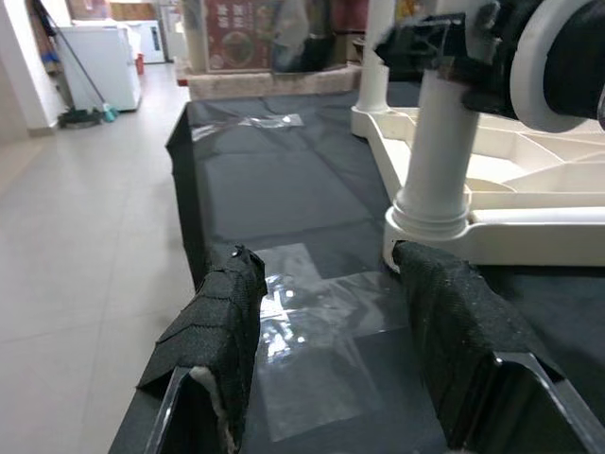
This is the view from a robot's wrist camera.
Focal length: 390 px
Looking at the point at (446,83) and the point at (337,210), the one further back is the point at (337,210).
The image puts the point at (220,413) at a depth of 6.5 cm.
From the camera's viewpoint, the farther of the point at (330,380) and the point at (462,340) is the point at (330,380).
The point at (200,190) lies at roughly 39.9 cm from the camera.
The direct distance between the point at (495,409) and the point at (200,190) works out to 37.0 cm.
The point at (495,409) is at a depth of 6.4 cm.
